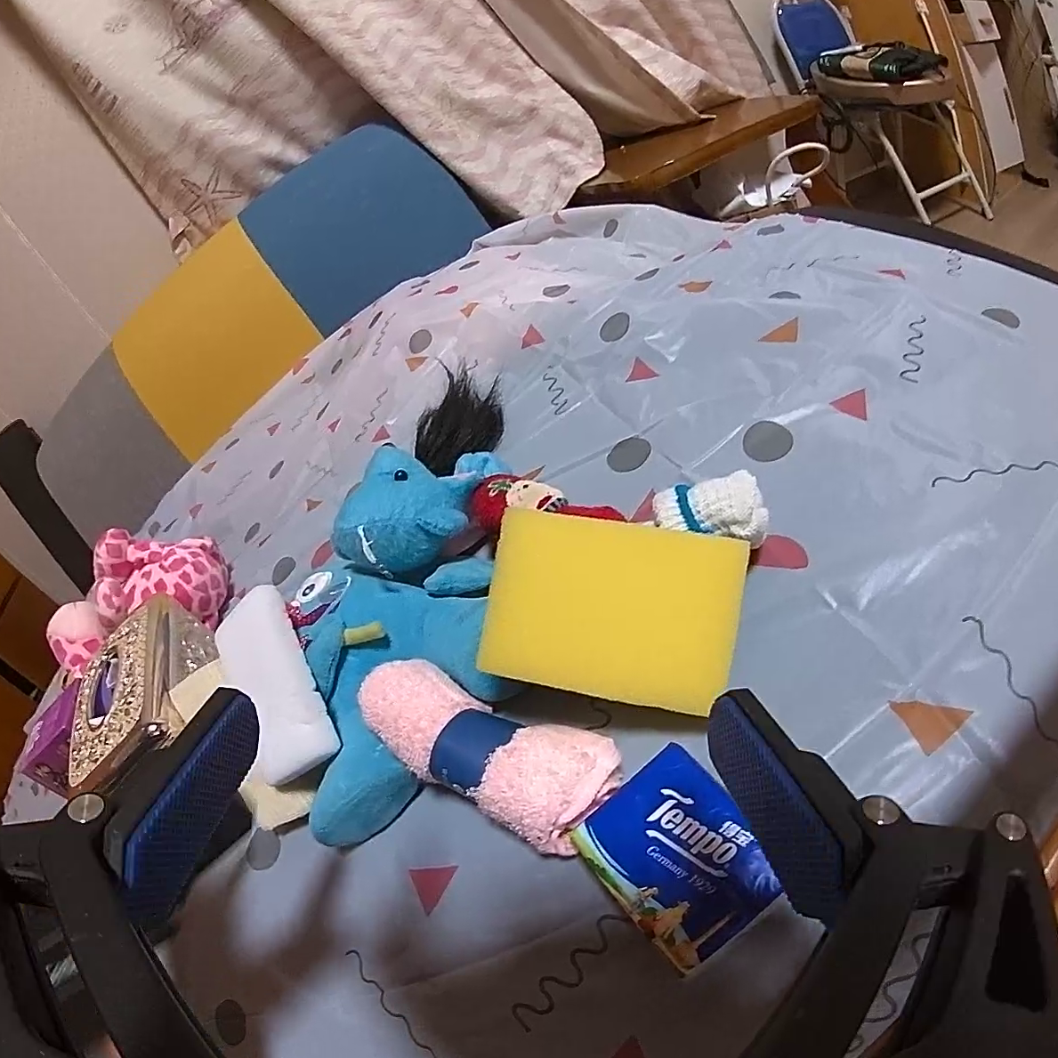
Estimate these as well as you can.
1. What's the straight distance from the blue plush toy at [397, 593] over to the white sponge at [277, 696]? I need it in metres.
0.085m
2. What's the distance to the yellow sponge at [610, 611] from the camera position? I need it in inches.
7.8in
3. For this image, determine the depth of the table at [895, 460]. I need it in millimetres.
218mm
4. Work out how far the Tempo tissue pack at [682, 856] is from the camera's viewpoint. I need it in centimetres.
14.4cm
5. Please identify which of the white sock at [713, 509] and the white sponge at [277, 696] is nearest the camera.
the white sock
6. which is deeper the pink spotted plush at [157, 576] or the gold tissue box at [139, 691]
the pink spotted plush
